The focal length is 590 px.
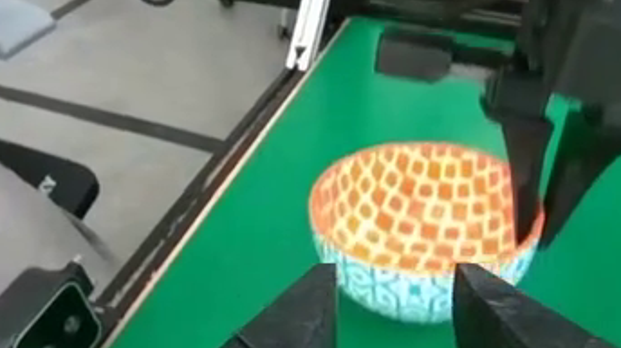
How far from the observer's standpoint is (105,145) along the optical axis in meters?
1.742

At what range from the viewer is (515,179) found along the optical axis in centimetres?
27.5

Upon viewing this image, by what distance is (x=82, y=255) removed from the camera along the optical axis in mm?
693

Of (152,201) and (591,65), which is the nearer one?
(591,65)

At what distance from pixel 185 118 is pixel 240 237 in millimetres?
1513

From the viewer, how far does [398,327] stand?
310mm

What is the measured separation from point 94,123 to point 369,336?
167.5 centimetres

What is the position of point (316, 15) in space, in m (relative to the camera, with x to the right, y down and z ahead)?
(0.007, -0.139, 0.527)

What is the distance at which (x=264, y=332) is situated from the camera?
0.252 feet

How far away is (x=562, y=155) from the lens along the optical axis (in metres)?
0.277

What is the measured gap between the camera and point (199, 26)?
7.514 ft

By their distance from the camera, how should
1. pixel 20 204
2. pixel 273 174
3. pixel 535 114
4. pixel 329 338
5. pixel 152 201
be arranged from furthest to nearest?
pixel 152 201 → pixel 20 204 → pixel 273 174 → pixel 535 114 → pixel 329 338

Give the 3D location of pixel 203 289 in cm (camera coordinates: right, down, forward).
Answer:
(-6.0, 6.5, 33.6)

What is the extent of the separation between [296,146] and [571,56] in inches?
10.12

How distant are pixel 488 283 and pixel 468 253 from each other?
0.721 ft

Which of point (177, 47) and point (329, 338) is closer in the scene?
point (329, 338)

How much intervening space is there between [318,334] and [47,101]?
79.88 inches

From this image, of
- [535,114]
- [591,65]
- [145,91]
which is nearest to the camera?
[591,65]

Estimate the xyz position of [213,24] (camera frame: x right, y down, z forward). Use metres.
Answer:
(-0.361, -0.567, 2.301)

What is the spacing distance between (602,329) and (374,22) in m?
0.372

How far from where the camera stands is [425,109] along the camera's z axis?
466mm

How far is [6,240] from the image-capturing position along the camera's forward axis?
660 mm

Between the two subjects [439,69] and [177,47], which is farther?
[177,47]
